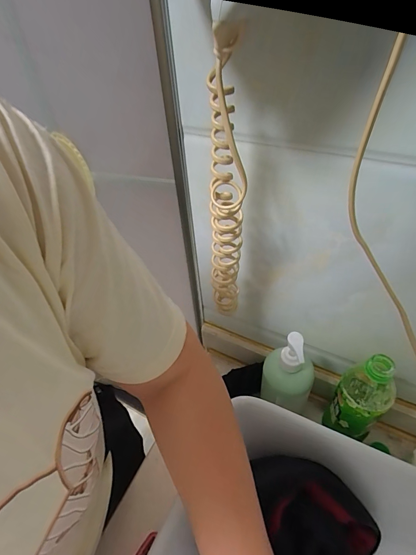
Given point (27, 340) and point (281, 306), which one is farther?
point (281, 306)

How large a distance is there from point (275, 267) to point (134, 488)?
0.378 m

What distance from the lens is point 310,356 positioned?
1.622 feet

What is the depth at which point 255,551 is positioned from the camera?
0.853 feet

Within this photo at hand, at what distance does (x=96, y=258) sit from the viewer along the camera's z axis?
0.713 feet

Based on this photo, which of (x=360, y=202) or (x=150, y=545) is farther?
(x=150, y=545)

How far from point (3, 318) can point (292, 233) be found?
0.289 metres

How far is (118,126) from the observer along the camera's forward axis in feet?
1.711

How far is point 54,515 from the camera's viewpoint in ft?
0.553

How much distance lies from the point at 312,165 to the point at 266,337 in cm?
30.2

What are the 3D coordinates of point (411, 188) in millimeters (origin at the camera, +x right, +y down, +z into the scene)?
(172, -76, 267)

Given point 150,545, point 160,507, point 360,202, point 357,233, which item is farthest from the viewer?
point 160,507

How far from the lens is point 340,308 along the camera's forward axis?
1.330 ft

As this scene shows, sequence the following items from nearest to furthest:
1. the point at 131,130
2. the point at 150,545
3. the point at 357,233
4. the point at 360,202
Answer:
the point at 357,233 < the point at 360,202 < the point at 150,545 < the point at 131,130

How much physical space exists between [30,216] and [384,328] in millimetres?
402

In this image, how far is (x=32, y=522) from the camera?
159 millimetres

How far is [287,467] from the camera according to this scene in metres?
0.354

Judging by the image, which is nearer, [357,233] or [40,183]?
[40,183]

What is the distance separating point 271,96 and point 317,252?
0.547ft

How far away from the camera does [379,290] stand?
0.359m

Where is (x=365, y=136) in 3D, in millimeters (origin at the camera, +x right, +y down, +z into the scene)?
(98, -88, 197)

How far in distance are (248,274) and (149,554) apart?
37.4cm

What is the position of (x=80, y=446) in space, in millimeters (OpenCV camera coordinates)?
(-75, 99, 186)
